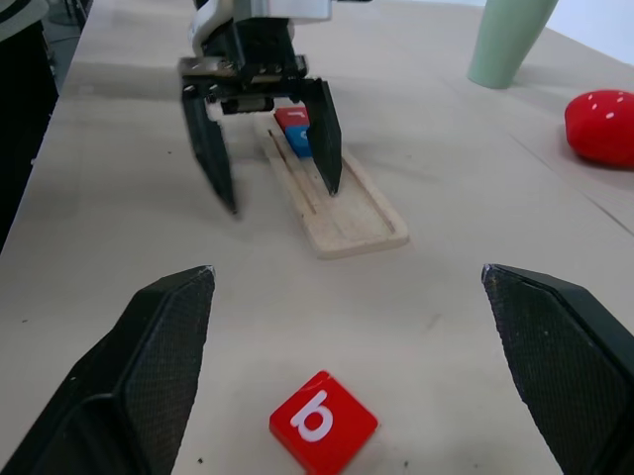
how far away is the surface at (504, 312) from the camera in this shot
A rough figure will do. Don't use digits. Nine centimetres
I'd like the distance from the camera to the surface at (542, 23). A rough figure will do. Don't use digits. Forty-one centimetres
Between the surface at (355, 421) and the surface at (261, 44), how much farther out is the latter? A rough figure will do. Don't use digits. Seven centimetres
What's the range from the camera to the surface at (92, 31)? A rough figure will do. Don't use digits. Forty-two centimetres
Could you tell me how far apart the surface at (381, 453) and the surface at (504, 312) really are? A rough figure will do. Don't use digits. Eight centimetres
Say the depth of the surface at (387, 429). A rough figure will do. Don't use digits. Fifteen centimetres
